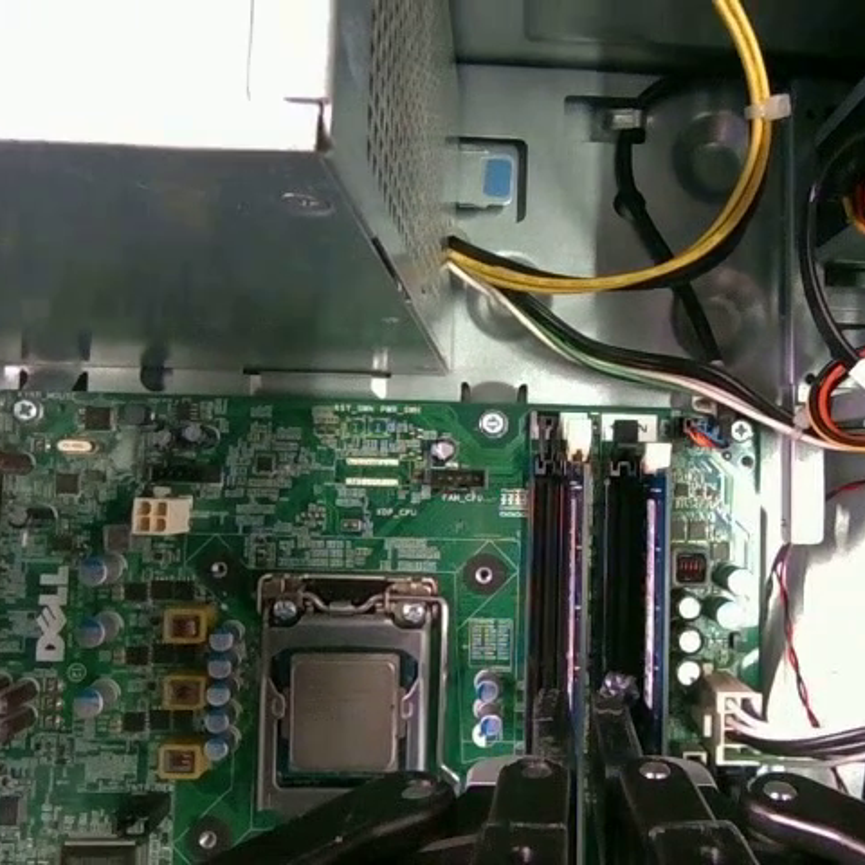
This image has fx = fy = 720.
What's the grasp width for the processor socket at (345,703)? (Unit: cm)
Roughly 3 centimeters

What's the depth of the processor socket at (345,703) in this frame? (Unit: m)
Roughly 0.20 meters

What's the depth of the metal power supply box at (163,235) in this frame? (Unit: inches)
Roughly 4 inches

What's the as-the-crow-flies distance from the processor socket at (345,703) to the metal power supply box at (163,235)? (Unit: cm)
Roughly 14 centimeters

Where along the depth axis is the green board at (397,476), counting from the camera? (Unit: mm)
Roughly 206 millimeters

